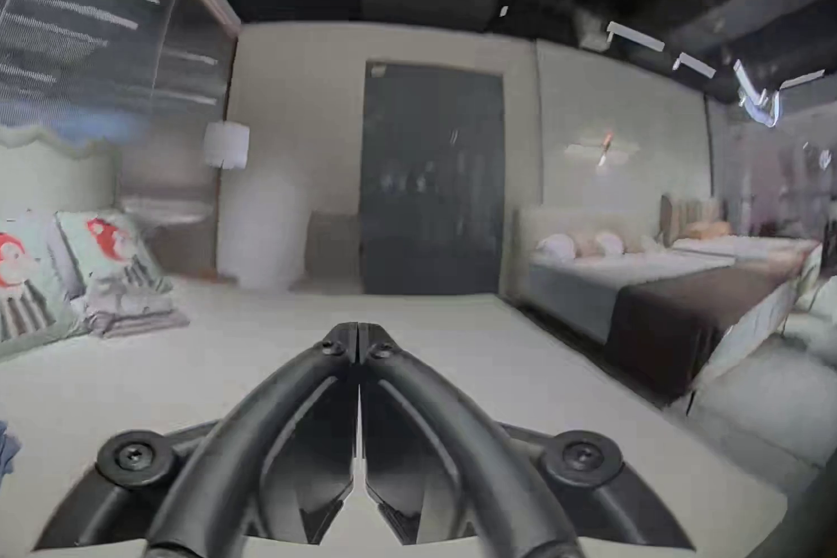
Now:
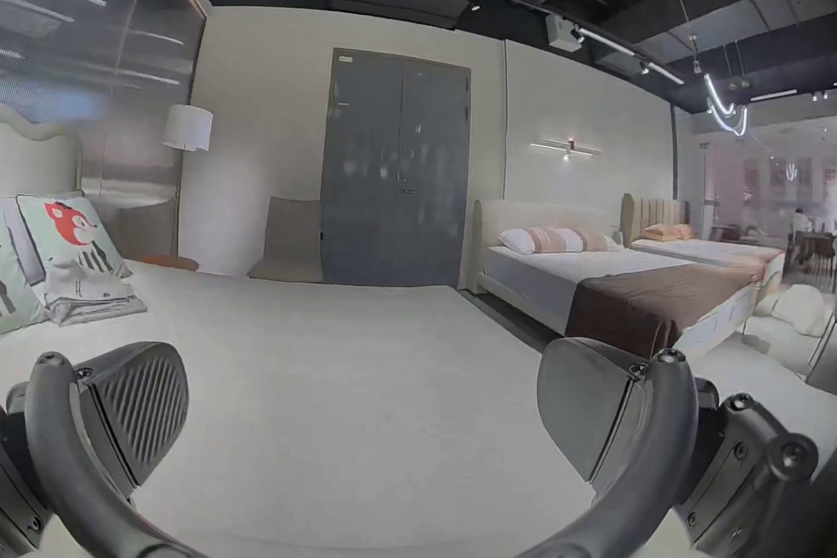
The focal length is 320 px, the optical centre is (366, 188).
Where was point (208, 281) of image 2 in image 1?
[250, 296]
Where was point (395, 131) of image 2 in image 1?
[430, 142]
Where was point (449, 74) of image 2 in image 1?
[482, 80]
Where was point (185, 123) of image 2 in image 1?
[222, 140]
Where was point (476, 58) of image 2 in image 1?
[507, 61]
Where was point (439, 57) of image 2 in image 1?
[470, 64]
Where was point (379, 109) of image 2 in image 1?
[414, 120]
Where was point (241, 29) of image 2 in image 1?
[272, 47]
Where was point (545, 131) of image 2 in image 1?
[580, 133]
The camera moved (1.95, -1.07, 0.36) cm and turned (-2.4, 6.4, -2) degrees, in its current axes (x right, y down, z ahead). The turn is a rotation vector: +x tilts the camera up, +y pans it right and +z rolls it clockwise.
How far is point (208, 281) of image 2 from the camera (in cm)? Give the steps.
Match in image 1: (250, 296)
Lens distortion: too large to triangulate
Depth by eye ≈ 120.1 cm
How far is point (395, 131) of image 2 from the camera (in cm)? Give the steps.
Match in image 1: (430, 142)
Lens distortion: small
Corrected for the turn = (430, 142) rotated by (2.4, -6.4, 2) degrees = (396, 131)
Disparity in x = 396 - 395 = 1 px, too small to triangulate
Depth by eye ≈ 304.0 cm
